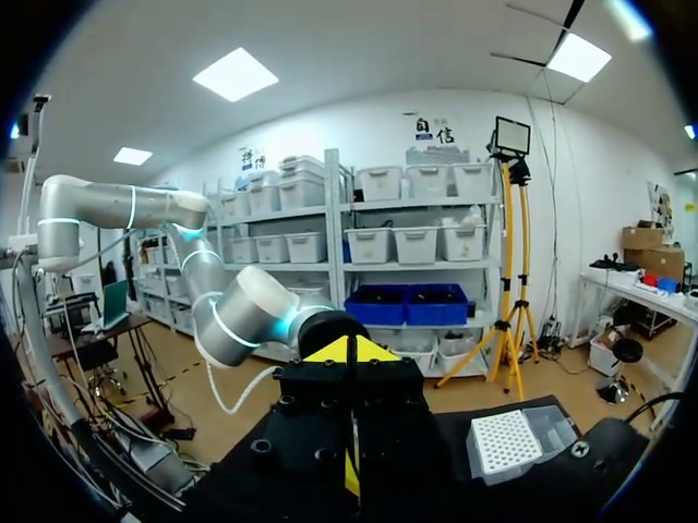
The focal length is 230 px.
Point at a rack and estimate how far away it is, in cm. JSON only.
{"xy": [335, 213], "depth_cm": 159.3}
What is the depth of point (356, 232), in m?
1.49
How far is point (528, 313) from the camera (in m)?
1.34
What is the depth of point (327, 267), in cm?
164.4
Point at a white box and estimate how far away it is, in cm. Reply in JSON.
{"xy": [307, 245], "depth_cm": 171.9}
